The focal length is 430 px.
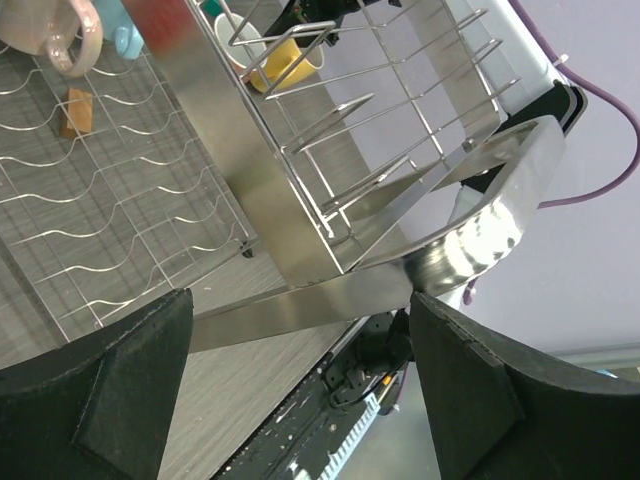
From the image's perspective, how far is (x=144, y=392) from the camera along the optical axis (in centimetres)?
10.4

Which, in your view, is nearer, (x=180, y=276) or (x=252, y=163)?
(x=252, y=163)

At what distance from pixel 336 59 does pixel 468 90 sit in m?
0.552

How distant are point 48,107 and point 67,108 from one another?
0.019m

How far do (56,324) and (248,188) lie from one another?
344 millimetres

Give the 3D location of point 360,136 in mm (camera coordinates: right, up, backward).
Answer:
(80, 207, -869)

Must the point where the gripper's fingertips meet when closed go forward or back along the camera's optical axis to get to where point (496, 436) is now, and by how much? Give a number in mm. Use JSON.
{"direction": "back", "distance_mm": 67}

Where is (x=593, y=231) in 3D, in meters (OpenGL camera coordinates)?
(0.453, 0.014, -0.724)

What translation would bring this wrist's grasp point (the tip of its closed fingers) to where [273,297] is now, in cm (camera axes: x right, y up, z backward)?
(-1.3, -0.6, -3.7)

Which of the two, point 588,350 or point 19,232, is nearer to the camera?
point 19,232

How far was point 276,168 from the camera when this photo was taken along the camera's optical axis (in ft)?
0.507

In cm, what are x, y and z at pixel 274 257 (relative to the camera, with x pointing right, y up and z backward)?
(-1.9, -0.7, -17.5)

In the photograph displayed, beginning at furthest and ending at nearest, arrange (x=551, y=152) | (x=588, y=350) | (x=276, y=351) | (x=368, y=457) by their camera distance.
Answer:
(x=588, y=350)
(x=368, y=457)
(x=276, y=351)
(x=551, y=152)

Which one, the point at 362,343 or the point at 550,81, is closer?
the point at 550,81

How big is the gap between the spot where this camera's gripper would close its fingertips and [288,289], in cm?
3.2

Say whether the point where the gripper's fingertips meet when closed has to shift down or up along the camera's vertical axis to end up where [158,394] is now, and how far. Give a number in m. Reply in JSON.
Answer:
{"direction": "down", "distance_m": 0.022}

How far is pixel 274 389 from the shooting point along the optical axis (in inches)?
22.04

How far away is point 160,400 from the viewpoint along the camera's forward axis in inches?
4.50

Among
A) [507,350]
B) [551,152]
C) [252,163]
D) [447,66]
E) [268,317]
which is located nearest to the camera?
[507,350]

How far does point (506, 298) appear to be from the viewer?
2.820 ft

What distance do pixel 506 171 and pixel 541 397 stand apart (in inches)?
5.32

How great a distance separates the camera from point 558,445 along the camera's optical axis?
0.062m

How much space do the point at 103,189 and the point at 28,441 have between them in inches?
18.66

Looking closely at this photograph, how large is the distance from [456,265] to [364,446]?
568mm

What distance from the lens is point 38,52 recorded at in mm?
422

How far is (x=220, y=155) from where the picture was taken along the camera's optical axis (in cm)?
16.6

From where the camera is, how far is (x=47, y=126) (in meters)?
0.456
